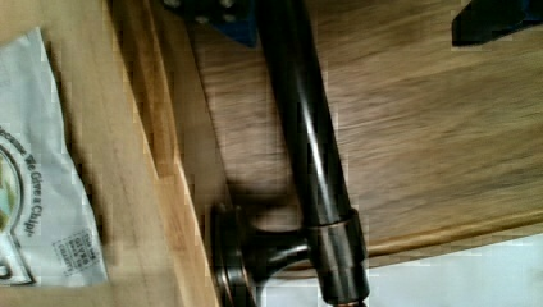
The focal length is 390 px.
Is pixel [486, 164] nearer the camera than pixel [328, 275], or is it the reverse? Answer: pixel [328, 275]
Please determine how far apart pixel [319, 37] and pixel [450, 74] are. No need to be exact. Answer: 8 centimetres
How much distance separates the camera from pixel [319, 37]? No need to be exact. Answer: 23 centimetres
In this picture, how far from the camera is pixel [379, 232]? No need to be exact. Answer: 24 centimetres
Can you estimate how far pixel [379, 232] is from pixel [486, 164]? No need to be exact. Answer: 7 centimetres
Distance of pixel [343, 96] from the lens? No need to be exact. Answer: 23 centimetres
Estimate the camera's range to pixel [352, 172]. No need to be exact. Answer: 23 centimetres
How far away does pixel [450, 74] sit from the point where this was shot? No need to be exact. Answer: 23 centimetres
